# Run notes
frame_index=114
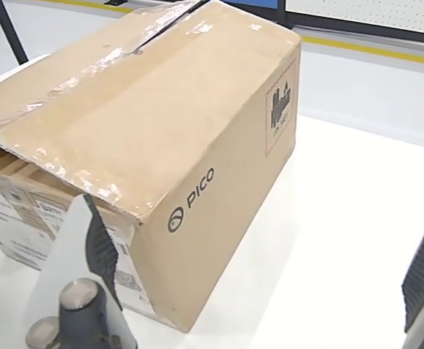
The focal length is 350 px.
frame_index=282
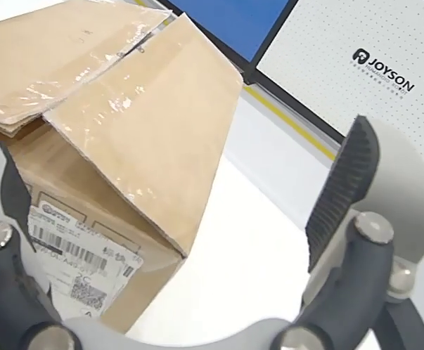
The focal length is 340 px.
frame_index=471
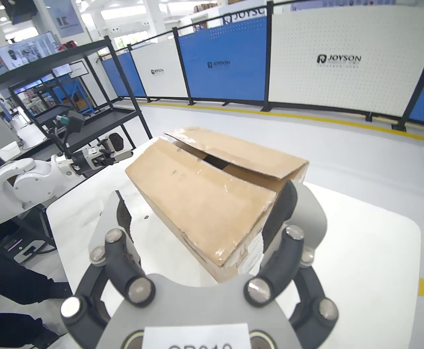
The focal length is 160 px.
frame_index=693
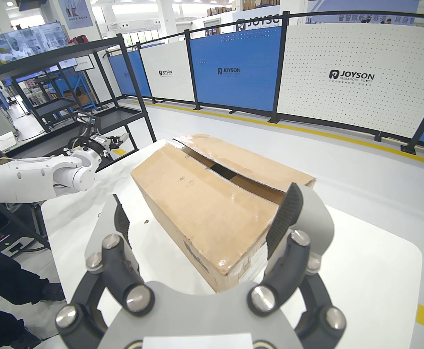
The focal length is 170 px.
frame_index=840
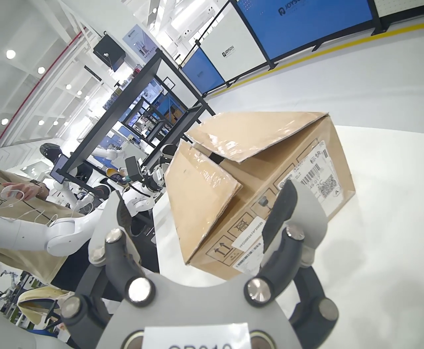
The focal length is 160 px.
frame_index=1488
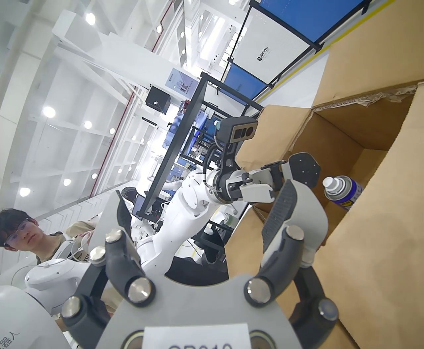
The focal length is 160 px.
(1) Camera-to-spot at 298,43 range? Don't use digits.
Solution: two thousand one hundred thirty-seven millimetres
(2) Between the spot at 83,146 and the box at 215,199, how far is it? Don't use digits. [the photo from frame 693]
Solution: four hundred ninety-three millimetres
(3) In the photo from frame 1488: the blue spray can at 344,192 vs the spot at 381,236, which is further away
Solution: the blue spray can at 344,192
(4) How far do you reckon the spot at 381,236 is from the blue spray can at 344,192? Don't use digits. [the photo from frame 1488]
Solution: one hundred twenty-five millimetres
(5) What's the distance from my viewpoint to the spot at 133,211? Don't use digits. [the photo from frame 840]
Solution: five hundred fifty-six millimetres
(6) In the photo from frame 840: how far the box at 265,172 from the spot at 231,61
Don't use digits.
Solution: three thousand four hundred ninety-six millimetres
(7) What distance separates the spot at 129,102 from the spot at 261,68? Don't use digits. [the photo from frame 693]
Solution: two thousand five hundred eighty-five millimetres
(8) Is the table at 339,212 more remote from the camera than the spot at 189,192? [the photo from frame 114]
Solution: yes
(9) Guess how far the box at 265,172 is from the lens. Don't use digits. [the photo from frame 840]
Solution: one hundred ninety-one millimetres
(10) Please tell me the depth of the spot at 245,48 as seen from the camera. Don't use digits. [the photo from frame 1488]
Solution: two thousand six hundred eighty-five millimetres
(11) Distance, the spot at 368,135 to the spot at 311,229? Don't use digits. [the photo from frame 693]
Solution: two thousand five hundred eighty-four millimetres
